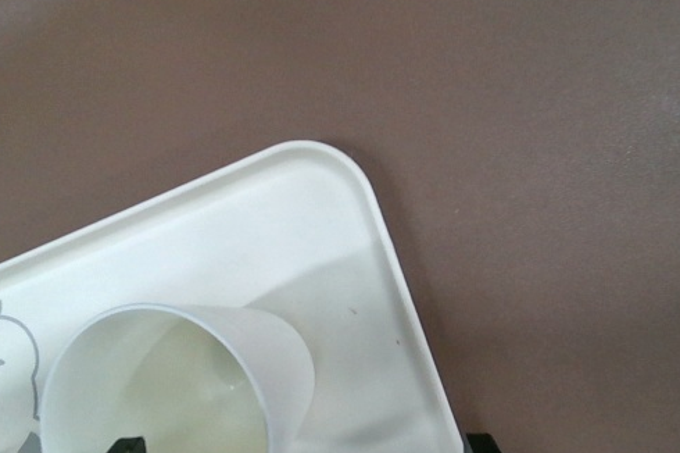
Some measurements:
To get the cup at column 206, row 381 farther from the gripper, should someone slide it left or right in the camera image? -> left
After turning this image 90 degrees to the left, is the cup at column 206, row 381 in the bottom or top half? -> bottom
